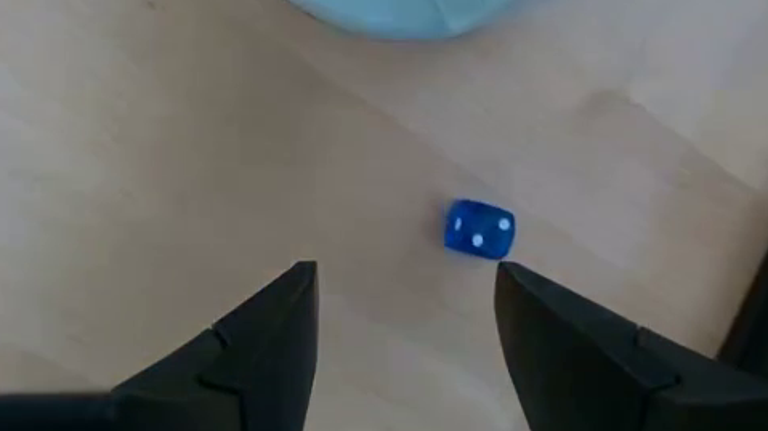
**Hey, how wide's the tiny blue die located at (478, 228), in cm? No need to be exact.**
2 cm

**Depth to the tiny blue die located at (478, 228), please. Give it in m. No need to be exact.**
0.14 m

